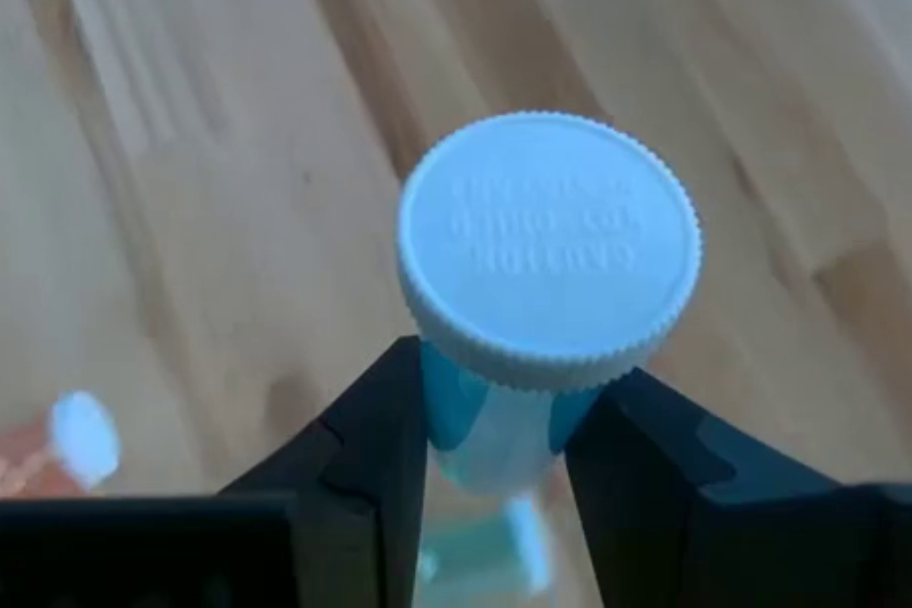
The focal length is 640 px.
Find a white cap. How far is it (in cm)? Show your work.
Location: (549, 233)
Opposite edges: (398, 251), (700, 251)
Span in the image = 700 - 398 = 302 px
Physical span ~ 2.5 cm
Distance from the camera = focal length * physical span / span in the image = 640 * 2.5 / 302 = 5.3 cm
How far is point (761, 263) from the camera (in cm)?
24.6
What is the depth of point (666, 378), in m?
0.229
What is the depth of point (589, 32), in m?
0.266
